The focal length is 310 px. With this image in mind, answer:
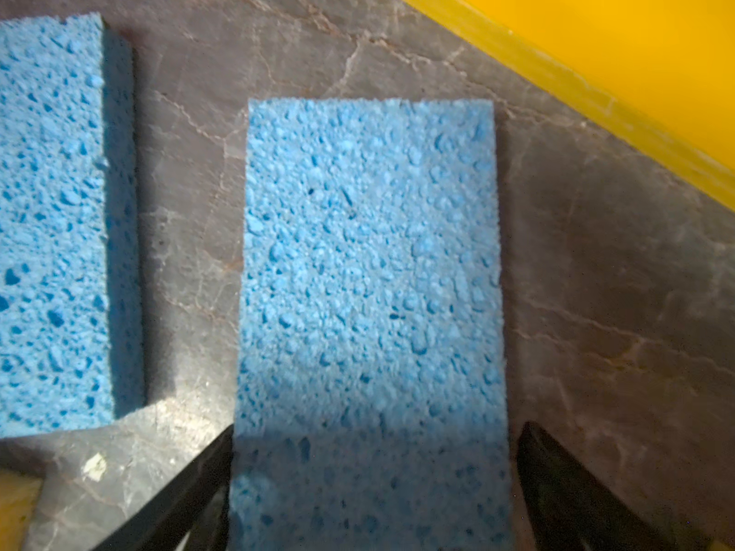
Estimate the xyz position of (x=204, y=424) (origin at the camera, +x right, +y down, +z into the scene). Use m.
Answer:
(-0.052, 0.044, 0.102)

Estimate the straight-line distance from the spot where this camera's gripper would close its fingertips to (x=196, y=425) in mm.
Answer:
57

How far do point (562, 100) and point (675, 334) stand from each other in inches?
3.39

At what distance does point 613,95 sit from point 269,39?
122 mm

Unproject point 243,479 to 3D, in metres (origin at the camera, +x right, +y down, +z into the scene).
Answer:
(-0.033, 0.051, 0.085)

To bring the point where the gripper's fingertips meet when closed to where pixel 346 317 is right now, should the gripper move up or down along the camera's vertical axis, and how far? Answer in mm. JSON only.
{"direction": "up", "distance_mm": 37}

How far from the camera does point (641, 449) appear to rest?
0.099 m

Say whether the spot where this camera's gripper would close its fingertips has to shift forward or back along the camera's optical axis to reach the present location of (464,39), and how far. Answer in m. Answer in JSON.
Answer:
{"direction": "forward", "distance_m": 0.017}

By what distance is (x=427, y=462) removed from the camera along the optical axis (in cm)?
8.3

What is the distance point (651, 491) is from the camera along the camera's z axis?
0.097 m

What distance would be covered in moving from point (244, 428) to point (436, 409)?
52 millimetres

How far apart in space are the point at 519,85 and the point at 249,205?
10.4cm

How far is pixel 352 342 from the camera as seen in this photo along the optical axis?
0.087m

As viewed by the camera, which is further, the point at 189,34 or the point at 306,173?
the point at 189,34

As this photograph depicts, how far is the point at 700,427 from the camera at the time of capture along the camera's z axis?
99mm

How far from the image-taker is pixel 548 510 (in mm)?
81

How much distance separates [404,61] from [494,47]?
0.108 ft

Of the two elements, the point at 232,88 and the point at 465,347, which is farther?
the point at 232,88

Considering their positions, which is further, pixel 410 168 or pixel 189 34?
pixel 189 34

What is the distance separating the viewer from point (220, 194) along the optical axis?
0.109 m

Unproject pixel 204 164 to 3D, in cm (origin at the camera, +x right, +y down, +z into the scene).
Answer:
(-5.7, -3.6, 11.0)

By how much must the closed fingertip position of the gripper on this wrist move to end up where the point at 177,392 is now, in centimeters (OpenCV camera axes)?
(-6.3, -1.3, 0.7)

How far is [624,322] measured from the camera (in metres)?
0.102

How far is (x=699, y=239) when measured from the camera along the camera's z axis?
0.105m

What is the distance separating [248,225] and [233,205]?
23mm
